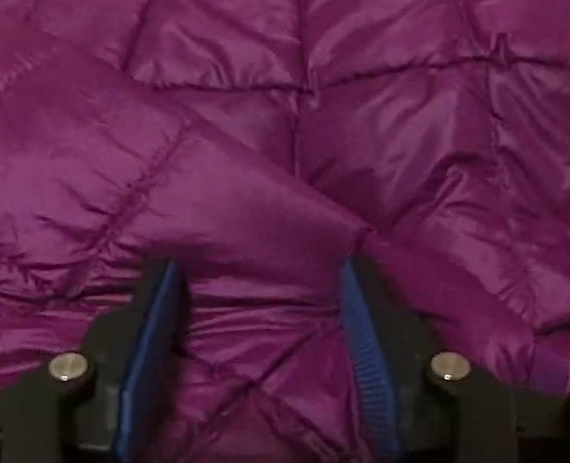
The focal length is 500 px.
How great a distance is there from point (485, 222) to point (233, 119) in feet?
0.232

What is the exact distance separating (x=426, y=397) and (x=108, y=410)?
0.159 feet

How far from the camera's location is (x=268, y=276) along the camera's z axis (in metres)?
0.111

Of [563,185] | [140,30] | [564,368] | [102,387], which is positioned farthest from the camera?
[140,30]

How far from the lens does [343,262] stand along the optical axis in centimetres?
11.1

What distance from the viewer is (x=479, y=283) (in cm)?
10.7

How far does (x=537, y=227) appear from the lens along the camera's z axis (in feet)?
0.378

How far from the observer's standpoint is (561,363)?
9.4 centimetres

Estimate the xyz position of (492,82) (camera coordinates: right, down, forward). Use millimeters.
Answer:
(58, -39, 126)

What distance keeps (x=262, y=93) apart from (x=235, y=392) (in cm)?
8.1

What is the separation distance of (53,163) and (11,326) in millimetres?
41

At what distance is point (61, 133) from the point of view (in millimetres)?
117

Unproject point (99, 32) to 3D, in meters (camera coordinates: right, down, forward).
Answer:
(-0.065, -0.068, 0.157)

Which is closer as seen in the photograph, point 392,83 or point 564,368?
point 564,368

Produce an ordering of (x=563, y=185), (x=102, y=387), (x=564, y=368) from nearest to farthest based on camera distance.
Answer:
(x=102, y=387), (x=564, y=368), (x=563, y=185)

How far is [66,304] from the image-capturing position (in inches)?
4.21

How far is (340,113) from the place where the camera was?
130 millimetres

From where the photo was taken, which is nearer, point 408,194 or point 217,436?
point 217,436

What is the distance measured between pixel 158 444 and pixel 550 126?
0.123 meters

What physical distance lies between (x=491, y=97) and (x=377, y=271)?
0.203 feet

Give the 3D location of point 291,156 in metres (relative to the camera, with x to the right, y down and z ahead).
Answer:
(0.002, -0.019, 0.130)

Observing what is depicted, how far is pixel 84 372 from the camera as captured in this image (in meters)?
0.074

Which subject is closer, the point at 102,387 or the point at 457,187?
the point at 102,387
